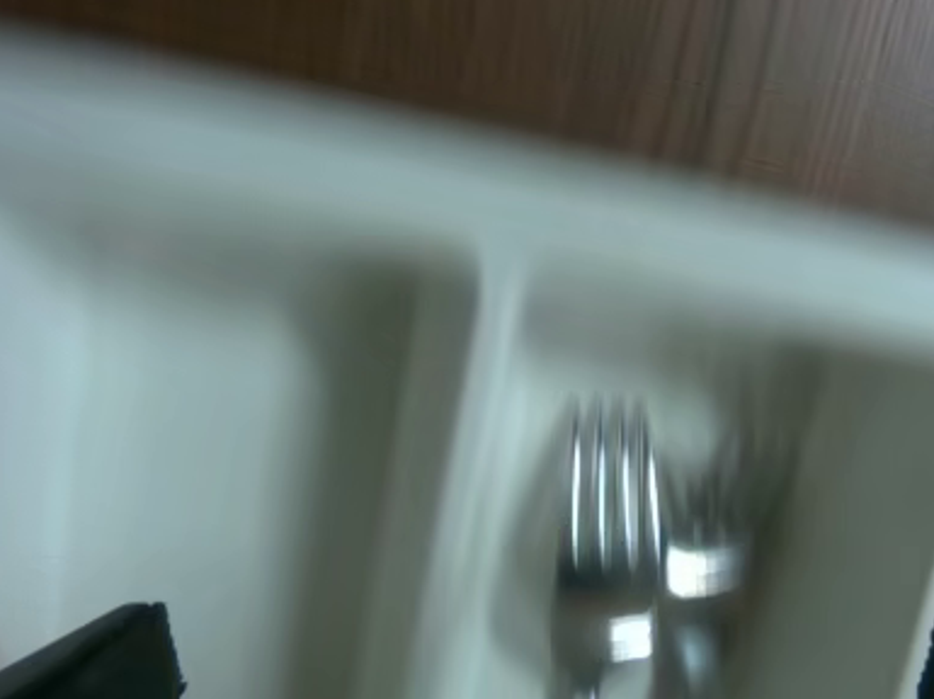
Prompt: Estimate the left/right move needed to align the gripper with the metal fork at [612, 530]. [cm]
Response: right: 1.7

Prompt: how far forward along the approach axis is the metal fork at [612, 530] relative to the finger tips
[cm] Digits only.
Response: 9.2

